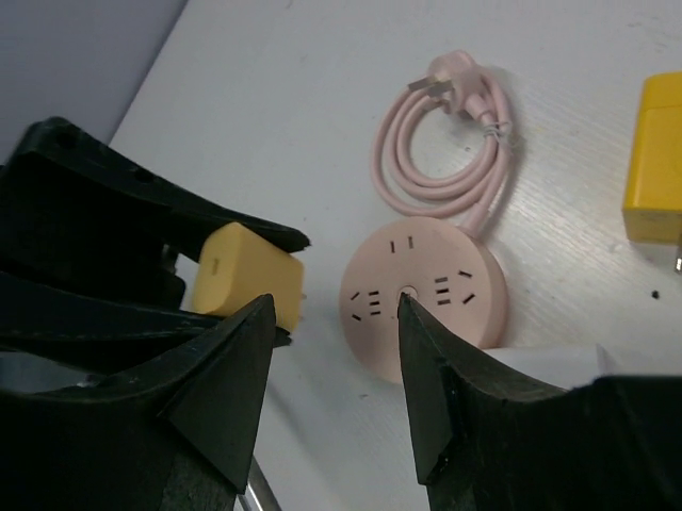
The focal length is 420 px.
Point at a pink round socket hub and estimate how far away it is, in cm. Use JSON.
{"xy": [418, 256], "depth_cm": 24.9}
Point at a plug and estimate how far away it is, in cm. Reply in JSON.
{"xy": [453, 82], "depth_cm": 25.5}
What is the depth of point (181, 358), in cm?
8.9
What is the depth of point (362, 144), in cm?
33.2
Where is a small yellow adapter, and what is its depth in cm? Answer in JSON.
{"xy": [242, 266], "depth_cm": 17.9}
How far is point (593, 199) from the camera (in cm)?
22.6
